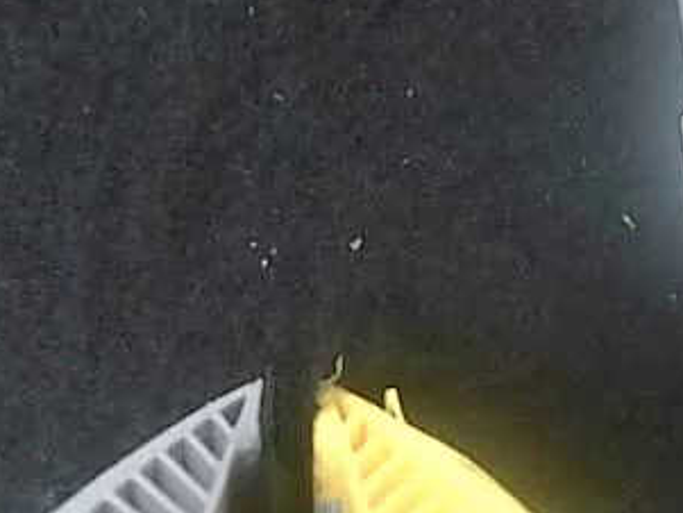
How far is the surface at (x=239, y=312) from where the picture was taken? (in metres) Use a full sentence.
The surface at (x=239, y=312) is at a depth of 0.130 metres.
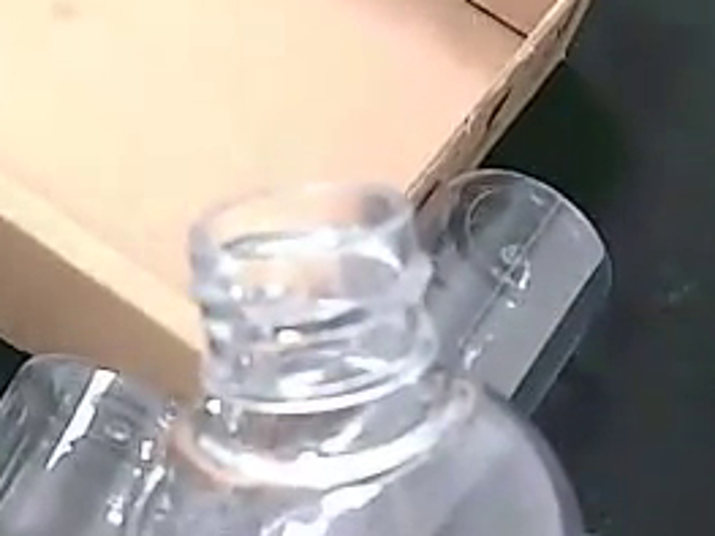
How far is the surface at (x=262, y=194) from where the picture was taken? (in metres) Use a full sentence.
The surface at (x=262, y=194) is at a depth of 0.280 metres.
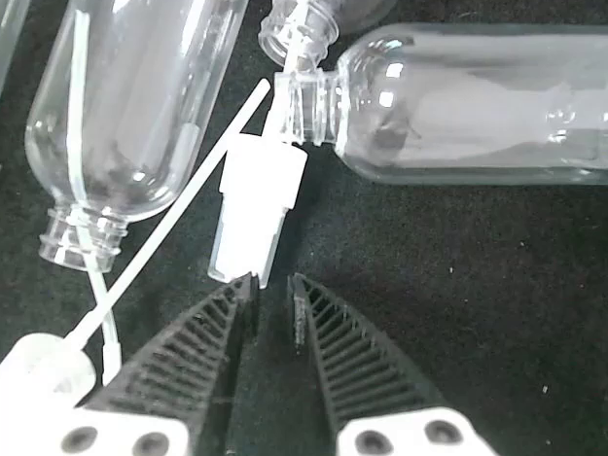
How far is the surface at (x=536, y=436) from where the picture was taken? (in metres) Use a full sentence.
The surface at (x=536, y=436) is at a depth of 0.134 metres.
